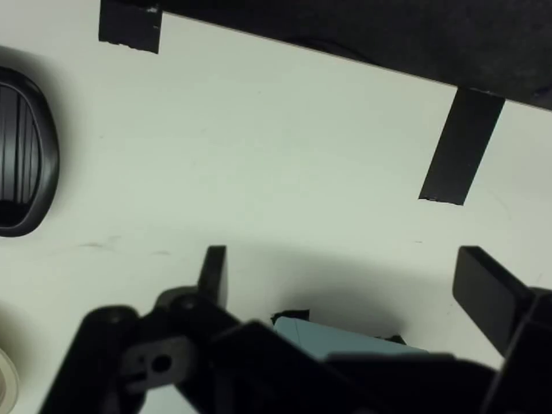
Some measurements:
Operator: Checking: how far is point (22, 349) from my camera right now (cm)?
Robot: 46.6 centimeters.
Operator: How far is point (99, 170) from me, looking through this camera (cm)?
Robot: 39.5 centimeters.
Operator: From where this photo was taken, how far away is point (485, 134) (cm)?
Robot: 43.0 centimeters.
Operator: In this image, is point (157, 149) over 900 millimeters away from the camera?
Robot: No.
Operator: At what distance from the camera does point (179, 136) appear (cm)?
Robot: 39.2 centimeters.
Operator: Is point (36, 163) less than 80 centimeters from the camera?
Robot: Yes.
